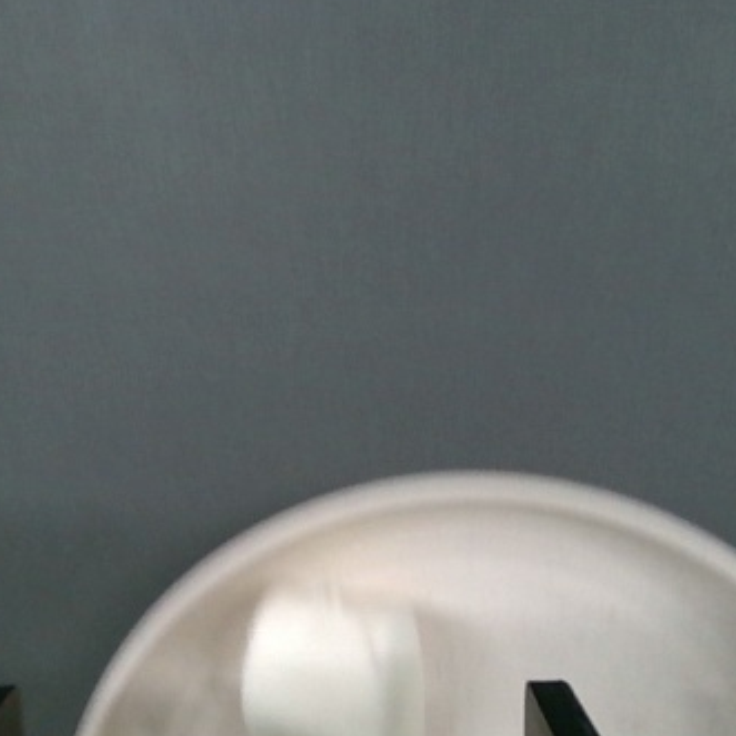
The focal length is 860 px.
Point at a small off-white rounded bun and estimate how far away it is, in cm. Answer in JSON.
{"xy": [330, 710], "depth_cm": 20.8}
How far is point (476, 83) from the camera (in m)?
0.20
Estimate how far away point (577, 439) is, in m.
0.21
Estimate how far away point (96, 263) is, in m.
0.22
